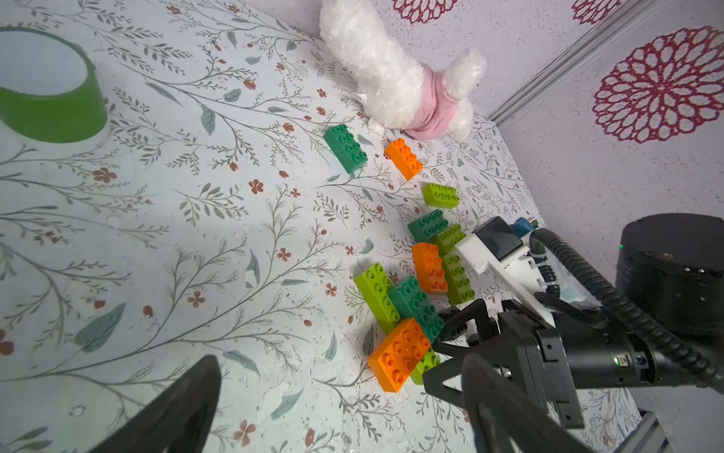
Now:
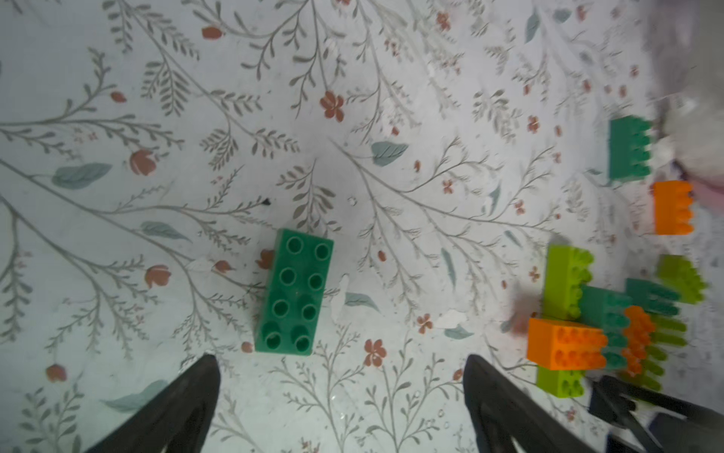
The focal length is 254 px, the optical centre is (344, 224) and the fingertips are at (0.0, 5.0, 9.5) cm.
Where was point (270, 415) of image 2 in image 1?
out of view
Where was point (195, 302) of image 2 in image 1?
out of view
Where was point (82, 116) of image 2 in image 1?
out of view
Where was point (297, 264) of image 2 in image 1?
out of view
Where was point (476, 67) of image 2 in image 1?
[168, 184]
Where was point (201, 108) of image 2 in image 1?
out of view
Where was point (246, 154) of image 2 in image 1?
out of view
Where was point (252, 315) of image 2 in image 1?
out of view
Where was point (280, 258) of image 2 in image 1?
out of view
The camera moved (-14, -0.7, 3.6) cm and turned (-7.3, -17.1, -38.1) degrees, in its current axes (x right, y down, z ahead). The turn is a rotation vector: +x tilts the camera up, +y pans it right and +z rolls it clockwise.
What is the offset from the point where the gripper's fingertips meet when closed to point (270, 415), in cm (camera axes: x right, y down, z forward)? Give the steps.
In image 1: out of view, so can't triangulate
Depth by eye ≈ 15.0 cm
Right of the camera ≈ -4.4 cm
Down from the camera ≈ 10.6 cm
From the fingertips = (right, down, depth) - fingertips = (-4.4, 10.6, 15.0) - (0.0, 5.0, 9.5) = (-4.4, 5.6, 5.5) cm
If I closed now, would that point be between the fingertips? no
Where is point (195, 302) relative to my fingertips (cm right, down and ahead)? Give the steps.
In image 1: out of view, so can't triangulate
Depth by eye ≈ 13.8 cm
Right of the camera ≈ -8.1 cm
Down from the camera ≈ 4.0 cm
From the fingertips = (right, down, depth) - fingertips = (-8.1, 4.0, 13.8) - (0.0, 5.0, 9.5) = (-8.1, -1.0, 4.3) cm
If I closed now, would that point be between the fingertips? no
